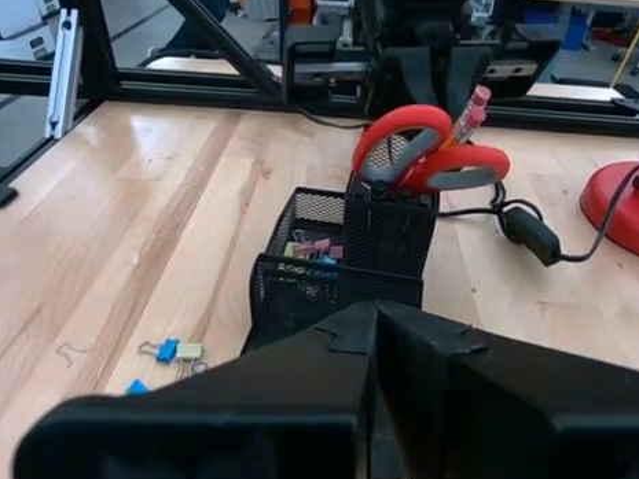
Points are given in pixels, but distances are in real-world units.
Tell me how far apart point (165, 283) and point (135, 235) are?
67mm

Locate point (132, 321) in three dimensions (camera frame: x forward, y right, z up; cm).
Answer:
(29.8, -12.5, -5.5)

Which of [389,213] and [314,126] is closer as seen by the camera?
[389,213]

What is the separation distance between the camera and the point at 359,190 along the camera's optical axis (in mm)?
257

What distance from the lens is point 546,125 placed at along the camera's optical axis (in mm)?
558

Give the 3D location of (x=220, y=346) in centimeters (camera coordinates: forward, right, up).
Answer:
(28.6, -6.3, -6.9)

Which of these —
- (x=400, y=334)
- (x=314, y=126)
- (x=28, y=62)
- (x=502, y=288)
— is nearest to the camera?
(x=400, y=334)

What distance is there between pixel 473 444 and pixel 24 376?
29.0 cm

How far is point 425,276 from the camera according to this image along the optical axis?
342 mm

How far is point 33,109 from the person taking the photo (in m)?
2.422

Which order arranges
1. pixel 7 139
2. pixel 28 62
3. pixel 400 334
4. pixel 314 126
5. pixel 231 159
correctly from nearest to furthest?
pixel 400 334 → pixel 231 159 → pixel 314 126 → pixel 28 62 → pixel 7 139

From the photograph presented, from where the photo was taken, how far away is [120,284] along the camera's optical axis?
32.5 cm

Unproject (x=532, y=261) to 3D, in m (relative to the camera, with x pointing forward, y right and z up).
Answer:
(0.361, 0.176, -0.018)

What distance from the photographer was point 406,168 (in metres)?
0.242

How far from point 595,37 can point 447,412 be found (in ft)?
14.017

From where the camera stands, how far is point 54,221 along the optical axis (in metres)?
0.379

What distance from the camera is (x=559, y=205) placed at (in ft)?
1.412

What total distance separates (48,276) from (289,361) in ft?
1.087

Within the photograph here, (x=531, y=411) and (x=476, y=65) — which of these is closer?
(x=531, y=411)

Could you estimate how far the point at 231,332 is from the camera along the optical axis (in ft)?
0.968

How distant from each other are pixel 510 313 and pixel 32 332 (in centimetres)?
32.5

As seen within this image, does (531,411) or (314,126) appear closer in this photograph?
(531,411)

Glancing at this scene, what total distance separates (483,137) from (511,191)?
0.388 ft
